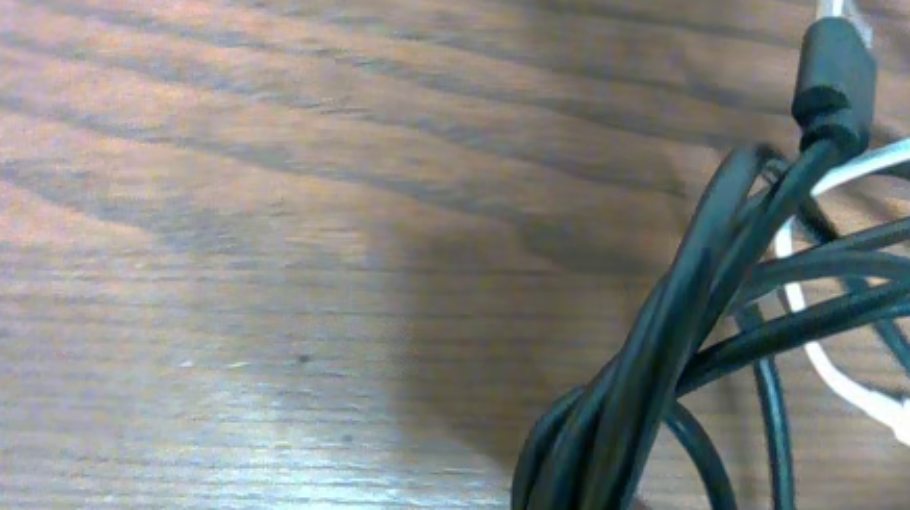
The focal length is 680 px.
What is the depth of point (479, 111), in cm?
15.9
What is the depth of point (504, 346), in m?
0.16
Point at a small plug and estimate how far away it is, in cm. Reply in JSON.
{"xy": [836, 67], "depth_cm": 10.6}
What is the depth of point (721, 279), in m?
0.09
